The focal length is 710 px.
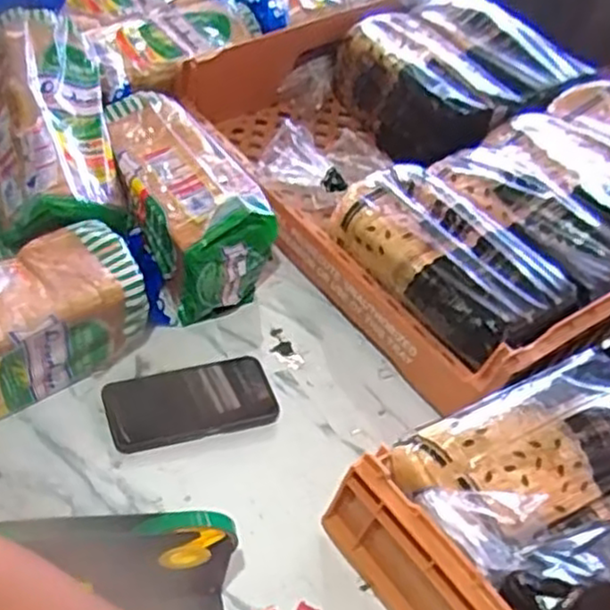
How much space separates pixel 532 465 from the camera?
574 millimetres

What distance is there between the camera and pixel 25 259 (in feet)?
2.17

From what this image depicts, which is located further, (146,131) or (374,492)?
(146,131)

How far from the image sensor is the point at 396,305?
2.468 ft

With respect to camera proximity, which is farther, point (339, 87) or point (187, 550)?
point (339, 87)

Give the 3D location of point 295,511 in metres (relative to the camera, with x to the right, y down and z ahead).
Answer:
(-0.011, 0.191, 0.644)

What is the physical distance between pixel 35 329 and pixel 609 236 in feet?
1.91

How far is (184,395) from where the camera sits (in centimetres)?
69.4

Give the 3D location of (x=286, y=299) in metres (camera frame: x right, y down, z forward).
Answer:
(-0.027, -0.004, 0.823)

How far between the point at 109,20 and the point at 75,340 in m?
0.52

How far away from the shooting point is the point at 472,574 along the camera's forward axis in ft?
1.65

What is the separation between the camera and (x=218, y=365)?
72.5cm

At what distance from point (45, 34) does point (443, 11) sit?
1.877ft

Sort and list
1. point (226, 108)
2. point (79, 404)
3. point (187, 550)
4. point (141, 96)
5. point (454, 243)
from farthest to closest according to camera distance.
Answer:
point (226, 108) → point (141, 96) → point (454, 243) → point (79, 404) → point (187, 550)

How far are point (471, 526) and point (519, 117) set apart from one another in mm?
601

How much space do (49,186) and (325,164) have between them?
0.32m

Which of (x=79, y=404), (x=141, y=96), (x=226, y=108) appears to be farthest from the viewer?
(x=226, y=108)

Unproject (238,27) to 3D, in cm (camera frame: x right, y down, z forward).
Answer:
(-9.9, -36.9, 99.6)

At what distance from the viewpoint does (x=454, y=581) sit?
0.51 m

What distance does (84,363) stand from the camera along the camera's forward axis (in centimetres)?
67.7

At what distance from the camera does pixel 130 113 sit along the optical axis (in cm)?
84.3

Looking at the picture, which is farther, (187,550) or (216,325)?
(216,325)

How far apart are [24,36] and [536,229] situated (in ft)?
1.90
